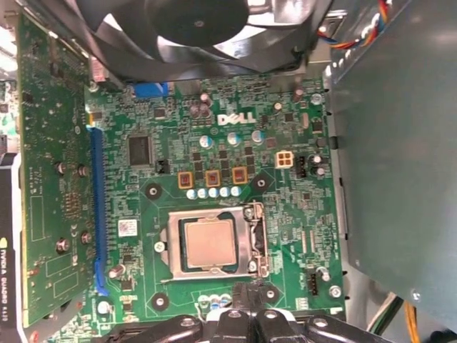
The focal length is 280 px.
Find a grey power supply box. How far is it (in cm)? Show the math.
Position in the image: (392, 151)
Edges: (394, 20), (394, 291)
Size in pixels = 291 - 20 = 271 px
Actual size ≈ 13.1 cm
Depth = focal length × actual size / size in pixels = 280 × 13.1 / 271 = 13.5 cm
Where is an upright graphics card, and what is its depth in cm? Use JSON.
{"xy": [50, 163], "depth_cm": 14.5}
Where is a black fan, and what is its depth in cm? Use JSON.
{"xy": [200, 21], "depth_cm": 10.2}
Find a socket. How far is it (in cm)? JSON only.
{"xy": [256, 243], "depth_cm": 19.0}
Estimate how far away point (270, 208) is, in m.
0.195
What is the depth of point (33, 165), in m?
0.132
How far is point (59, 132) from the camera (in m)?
0.155
